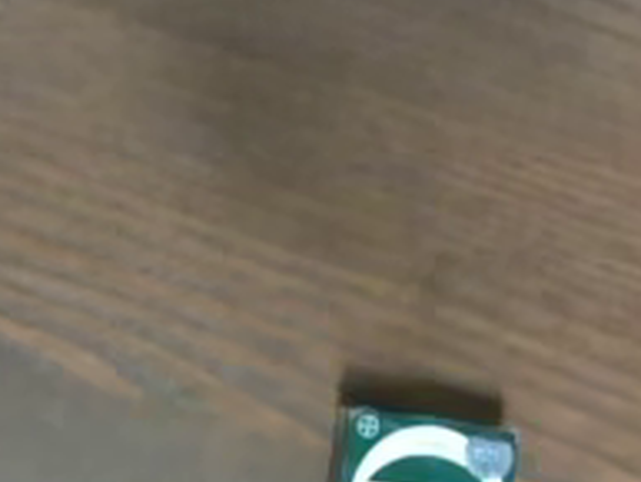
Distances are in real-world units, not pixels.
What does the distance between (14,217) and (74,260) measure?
0.094 ft

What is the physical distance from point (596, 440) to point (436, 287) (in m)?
0.085

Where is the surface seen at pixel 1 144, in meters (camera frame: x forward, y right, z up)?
(0.416, -0.125, 0.037)

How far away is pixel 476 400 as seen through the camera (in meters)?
0.421

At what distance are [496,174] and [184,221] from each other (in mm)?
126

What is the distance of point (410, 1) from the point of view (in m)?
0.454

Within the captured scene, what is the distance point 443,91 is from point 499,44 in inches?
1.24

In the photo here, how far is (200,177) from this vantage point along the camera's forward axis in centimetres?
42.5

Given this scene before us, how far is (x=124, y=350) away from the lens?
15.95 inches

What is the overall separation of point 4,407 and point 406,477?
0.495 ft

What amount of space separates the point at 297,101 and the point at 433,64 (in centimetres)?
5.8

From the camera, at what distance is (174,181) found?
0.423 m

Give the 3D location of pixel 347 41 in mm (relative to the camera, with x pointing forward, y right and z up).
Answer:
(446, 9, 80)

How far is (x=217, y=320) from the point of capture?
41.3 centimetres

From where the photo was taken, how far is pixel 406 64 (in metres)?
0.448

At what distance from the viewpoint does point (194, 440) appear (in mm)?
401

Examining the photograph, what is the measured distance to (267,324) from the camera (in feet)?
1.362

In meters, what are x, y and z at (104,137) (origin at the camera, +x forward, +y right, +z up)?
(0.423, -0.086, 0.040)
